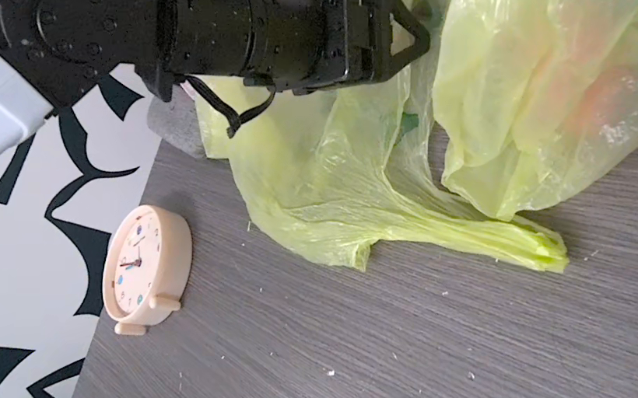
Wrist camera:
### Estimate the distance from the camera to pixel <282, 71>.
A) 13.2 in
B) 20.1 in
A) 13.2 in

### the depth at pixel <118, 307>?
A) 11.3 in
B) 23.9 in
C) 5.3 in
D) 2.5 in
B) 23.9 in

### Any idea how far pixel <24, 238> is from pixel <369, 396>?
A) 20.5 in
B) 7.4 in
C) 14.6 in
D) 10.4 in
A) 20.5 in

### what is distance of pixel <594, 220> to the camera
A) 16.4 in
B) 11.6 in
B) 11.6 in

